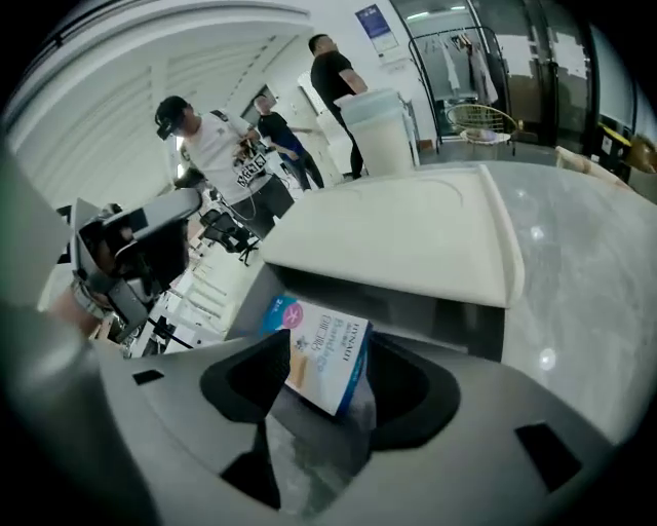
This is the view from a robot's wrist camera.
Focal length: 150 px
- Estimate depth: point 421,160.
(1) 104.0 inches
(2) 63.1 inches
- (2)
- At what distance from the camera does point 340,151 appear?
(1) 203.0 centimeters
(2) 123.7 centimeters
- (1)
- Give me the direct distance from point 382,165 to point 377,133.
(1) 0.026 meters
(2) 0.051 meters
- (2)
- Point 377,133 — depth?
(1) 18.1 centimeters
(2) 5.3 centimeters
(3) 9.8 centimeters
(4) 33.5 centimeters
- (1)
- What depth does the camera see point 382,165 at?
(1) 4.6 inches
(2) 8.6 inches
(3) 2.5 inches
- (2)
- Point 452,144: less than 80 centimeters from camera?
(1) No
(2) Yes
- (1)
